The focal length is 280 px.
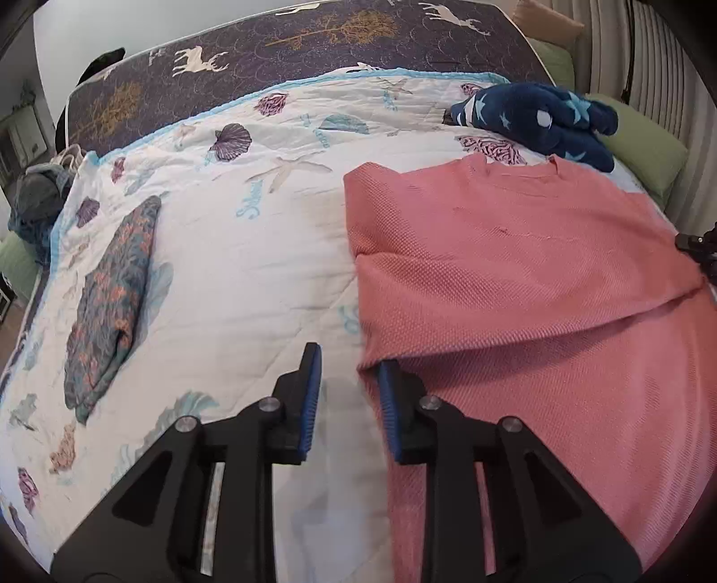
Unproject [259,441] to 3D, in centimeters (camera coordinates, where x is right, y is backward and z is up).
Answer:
(-2.3, -6.2, -4.2)

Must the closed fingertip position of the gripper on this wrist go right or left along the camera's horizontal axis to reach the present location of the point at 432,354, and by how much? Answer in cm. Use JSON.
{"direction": "right", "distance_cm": 3.4}

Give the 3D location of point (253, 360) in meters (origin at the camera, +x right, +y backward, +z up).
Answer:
(-0.050, -0.139, -0.041)

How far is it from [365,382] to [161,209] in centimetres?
41.8

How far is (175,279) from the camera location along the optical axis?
211 mm

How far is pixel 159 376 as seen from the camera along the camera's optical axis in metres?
0.143

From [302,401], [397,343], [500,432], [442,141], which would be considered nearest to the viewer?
[500,432]

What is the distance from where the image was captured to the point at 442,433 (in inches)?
2.49

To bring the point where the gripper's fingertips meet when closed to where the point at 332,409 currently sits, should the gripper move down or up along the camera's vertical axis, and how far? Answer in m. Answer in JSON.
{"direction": "down", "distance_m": 0.022}

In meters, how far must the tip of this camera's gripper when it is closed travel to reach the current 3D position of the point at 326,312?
0.032

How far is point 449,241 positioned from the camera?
14.5 cm

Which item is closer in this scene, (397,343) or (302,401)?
(302,401)

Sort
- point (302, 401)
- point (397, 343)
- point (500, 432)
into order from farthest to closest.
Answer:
point (397, 343) → point (302, 401) → point (500, 432)

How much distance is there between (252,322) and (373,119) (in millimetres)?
543

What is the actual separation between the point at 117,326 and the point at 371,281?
210 millimetres

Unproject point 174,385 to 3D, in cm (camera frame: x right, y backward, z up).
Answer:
(-10.4, -13.6, -6.1)

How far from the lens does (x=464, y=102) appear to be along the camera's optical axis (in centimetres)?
45.8

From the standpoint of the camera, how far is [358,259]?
14.9 centimetres

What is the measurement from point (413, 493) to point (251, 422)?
0.227 ft

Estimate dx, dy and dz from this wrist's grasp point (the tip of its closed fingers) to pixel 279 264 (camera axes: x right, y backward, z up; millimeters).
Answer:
(-46, -55, 48)

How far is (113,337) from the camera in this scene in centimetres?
17.2

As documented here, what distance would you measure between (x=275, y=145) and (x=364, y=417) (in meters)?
0.546

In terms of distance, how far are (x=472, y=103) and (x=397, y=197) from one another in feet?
1.358

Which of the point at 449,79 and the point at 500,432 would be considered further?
the point at 449,79

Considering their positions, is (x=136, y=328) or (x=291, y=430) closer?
(x=291, y=430)

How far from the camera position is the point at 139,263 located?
0.239m

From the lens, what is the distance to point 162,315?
18.4 cm
